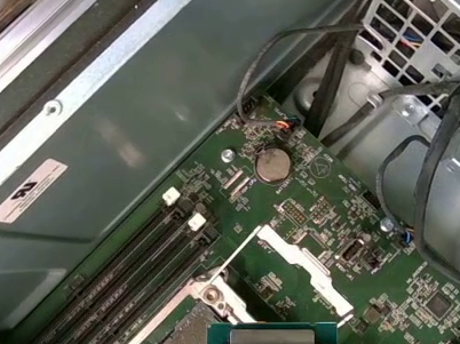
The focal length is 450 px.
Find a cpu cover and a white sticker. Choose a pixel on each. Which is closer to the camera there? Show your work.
Cpu cover: pixel (307, 261), depth ≈ 26.0 cm
White sticker: pixel (24, 190), depth ≈ 15.7 cm
Depths: 15.7 < 26.0
Answer: white sticker
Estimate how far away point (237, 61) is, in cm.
22.0
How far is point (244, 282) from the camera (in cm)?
26.0
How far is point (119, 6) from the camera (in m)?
0.124
